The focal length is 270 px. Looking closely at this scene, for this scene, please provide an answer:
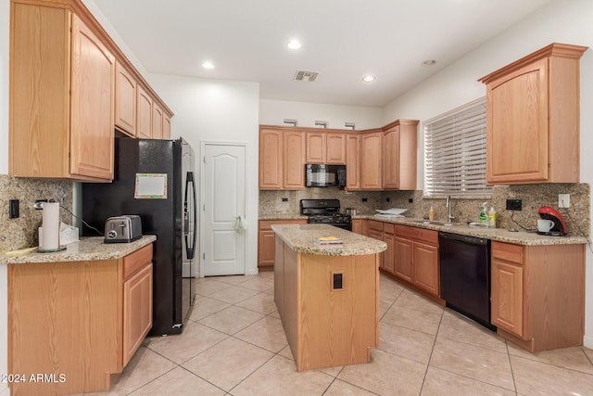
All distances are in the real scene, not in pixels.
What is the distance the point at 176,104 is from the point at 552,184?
15.3 feet

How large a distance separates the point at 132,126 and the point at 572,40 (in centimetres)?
404

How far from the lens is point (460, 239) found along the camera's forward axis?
2.74 meters

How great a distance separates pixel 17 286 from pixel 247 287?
245cm

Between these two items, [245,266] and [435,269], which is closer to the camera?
[435,269]

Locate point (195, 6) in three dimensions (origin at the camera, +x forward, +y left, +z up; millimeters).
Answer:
(2598, 964, 1830)

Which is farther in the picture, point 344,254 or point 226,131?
point 226,131

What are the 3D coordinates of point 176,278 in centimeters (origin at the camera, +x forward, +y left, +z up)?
(244, 108, -73)

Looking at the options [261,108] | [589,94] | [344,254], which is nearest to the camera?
[344,254]

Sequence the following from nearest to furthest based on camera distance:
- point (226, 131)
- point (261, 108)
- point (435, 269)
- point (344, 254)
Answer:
point (344, 254) < point (435, 269) < point (226, 131) < point (261, 108)

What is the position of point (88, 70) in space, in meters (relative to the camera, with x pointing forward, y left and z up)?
(1.89, 1.45, 0.89)

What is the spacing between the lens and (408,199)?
15.4 feet

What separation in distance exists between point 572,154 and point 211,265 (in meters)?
4.37

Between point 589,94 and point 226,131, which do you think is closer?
point 589,94

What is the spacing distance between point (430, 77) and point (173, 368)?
15.6 ft

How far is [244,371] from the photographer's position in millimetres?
1934

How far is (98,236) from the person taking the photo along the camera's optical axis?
2.30 meters

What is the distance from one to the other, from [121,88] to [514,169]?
3627 millimetres

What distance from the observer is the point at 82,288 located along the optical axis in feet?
5.56

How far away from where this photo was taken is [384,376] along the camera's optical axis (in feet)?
6.14

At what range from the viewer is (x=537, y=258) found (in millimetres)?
2164

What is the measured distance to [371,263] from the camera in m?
2.00

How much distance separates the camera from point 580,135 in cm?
227
